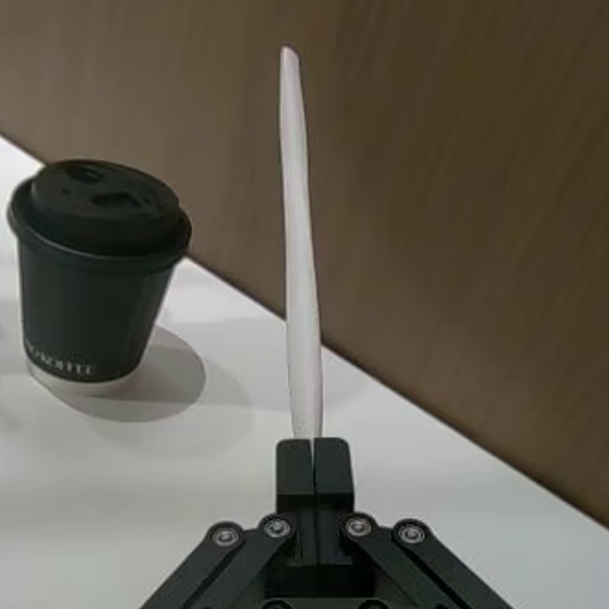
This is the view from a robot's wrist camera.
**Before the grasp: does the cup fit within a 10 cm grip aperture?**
Yes

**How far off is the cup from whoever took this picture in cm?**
About 33.1 cm

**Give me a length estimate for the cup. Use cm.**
About 11.7 cm

